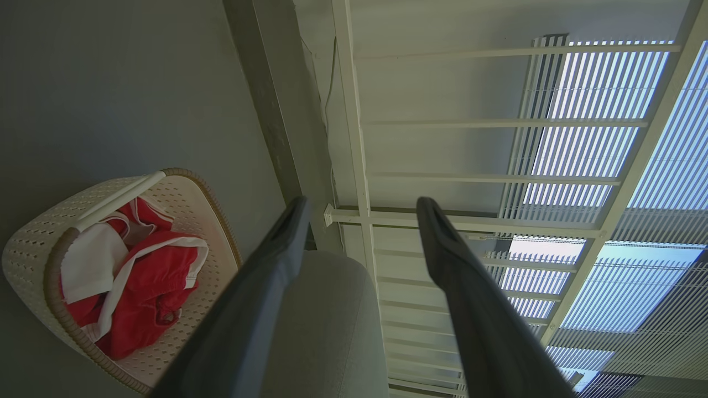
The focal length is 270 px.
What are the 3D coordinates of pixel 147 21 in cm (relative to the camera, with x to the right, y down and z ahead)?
(-33.5, -27.6, 42.5)

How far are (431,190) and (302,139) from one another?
59.0 centimetres

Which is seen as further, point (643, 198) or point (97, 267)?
point (643, 198)

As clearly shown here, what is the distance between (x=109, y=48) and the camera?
0.373m

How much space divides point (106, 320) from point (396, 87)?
0.966 m

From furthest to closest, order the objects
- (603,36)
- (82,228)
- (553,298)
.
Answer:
(553,298) → (603,36) → (82,228)

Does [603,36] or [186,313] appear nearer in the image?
[186,313]

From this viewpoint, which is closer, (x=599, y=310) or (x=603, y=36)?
(x=603, y=36)

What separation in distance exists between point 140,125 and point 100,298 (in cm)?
26.4

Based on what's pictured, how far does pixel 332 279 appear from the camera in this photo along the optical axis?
2.283 ft

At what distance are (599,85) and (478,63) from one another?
0.344 m

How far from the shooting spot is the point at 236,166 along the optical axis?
661 mm

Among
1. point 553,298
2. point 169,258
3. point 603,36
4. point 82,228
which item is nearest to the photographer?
point 82,228

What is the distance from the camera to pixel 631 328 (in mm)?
1253

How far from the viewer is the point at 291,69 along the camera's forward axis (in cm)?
76.9

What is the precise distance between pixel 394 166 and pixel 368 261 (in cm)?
42.2

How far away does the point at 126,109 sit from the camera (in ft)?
1.325

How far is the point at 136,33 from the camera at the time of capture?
1.344 feet

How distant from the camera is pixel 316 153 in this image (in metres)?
0.975

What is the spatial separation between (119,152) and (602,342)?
2.098 meters

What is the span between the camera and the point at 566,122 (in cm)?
75.9

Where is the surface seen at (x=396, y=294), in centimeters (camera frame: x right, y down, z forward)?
(20.9, 50.3, 130.0)

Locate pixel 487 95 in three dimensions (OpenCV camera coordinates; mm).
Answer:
(461, -325, 924)
